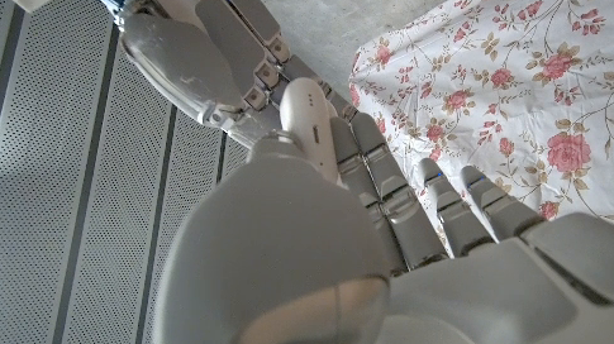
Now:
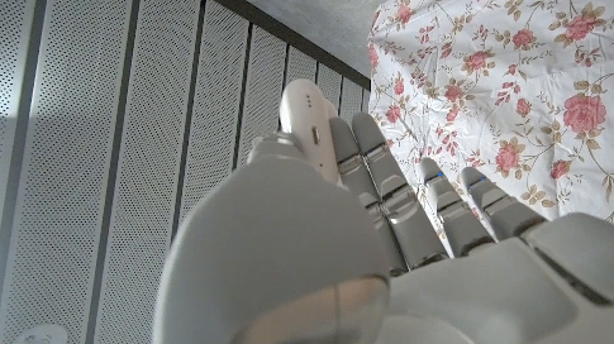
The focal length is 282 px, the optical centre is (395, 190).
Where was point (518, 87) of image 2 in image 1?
[499, 127]
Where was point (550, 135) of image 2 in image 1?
[535, 175]
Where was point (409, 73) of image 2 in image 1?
[390, 114]
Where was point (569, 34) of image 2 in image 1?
[546, 73]
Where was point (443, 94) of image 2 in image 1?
[425, 134]
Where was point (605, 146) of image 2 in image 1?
[593, 186]
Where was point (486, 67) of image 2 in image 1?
[467, 107]
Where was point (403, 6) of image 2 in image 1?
[382, 48]
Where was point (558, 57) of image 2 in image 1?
[538, 96]
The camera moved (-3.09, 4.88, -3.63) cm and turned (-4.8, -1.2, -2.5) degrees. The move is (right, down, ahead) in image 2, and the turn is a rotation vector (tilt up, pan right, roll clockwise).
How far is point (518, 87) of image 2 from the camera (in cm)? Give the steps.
In image 1: (499, 127)
Lens distortion: small, but non-square pixels can throw off triangulation
Depth ≈ 71.5 cm
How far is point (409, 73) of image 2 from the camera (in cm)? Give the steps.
In image 1: (390, 114)
Lens distortion: small, but non-square pixels can throw off triangulation
Depth ≈ 91.6 cm
